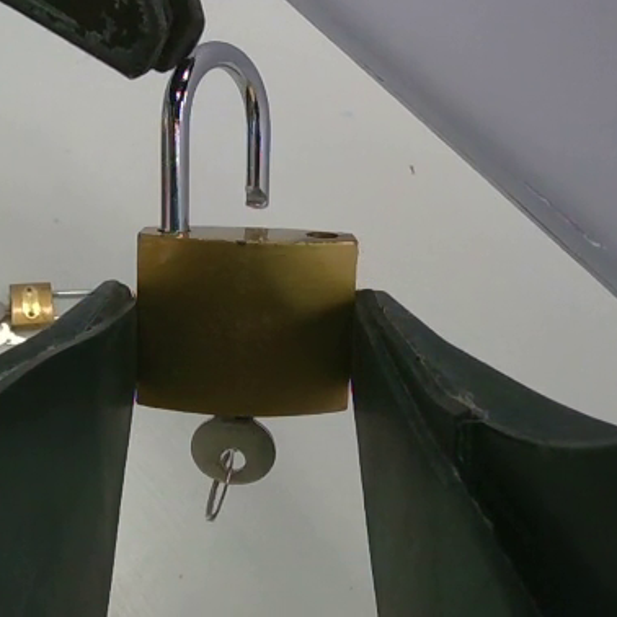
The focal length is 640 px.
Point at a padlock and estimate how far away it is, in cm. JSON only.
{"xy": [244, 307], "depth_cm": 13.6}
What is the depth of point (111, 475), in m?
0.12
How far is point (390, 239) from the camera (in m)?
0.56
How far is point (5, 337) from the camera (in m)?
0.40
